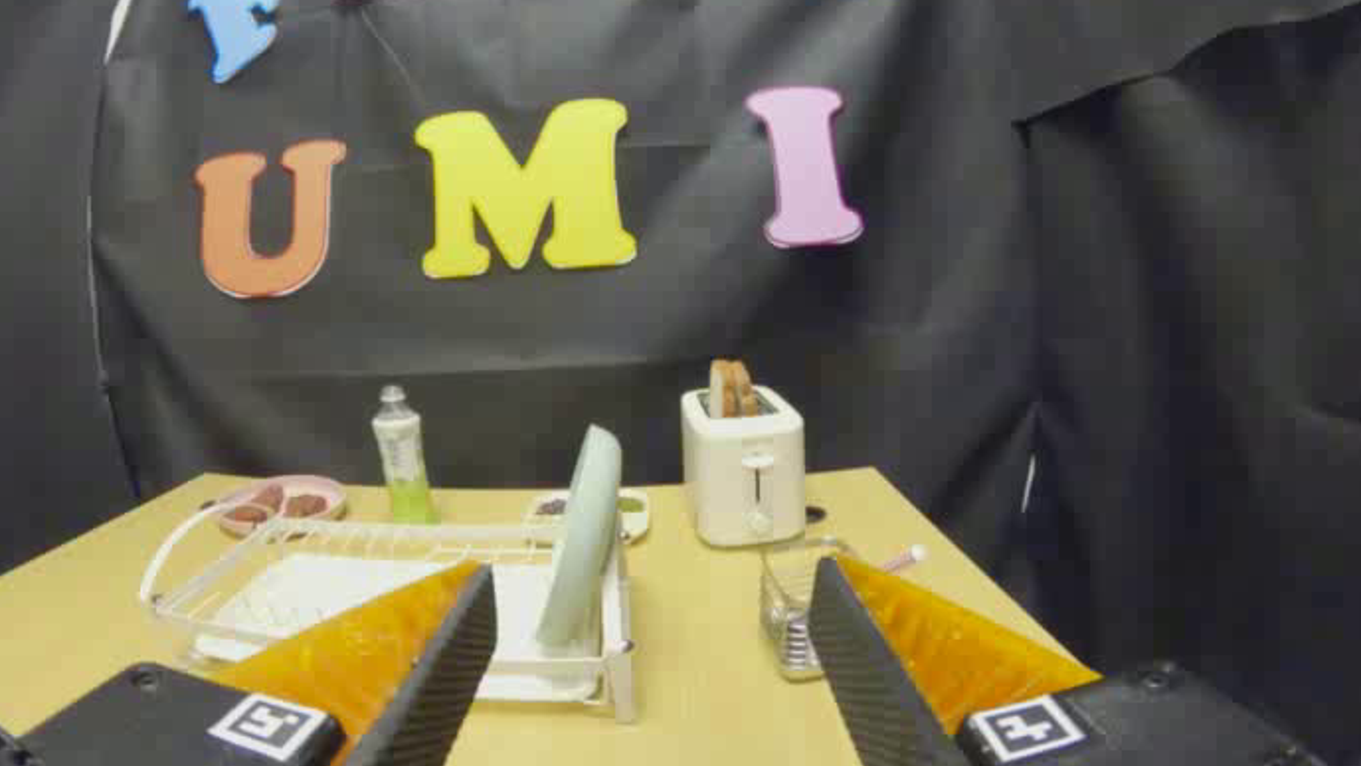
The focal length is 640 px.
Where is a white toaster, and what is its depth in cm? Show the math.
Location: (742, 466)
Endpoints: (685, 469), (804, 464)
Apparent size = sqrt((804 - 685)^2 + (469 - 464)^2) = 119 px
True size ≈ 13.0 cm
Distance = focal length * true size / apparent size = 640 * 13.0 / 119 = 69.9 cm
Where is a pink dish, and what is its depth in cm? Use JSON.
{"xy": [277, 503], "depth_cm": 76.0}
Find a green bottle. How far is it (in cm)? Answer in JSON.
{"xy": [402, 460], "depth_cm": 74.4}
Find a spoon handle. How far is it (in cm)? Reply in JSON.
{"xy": [920, 553], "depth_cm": 58.1}
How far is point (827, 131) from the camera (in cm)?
101.8
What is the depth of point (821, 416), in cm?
103.4
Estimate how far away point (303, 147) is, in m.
0.97
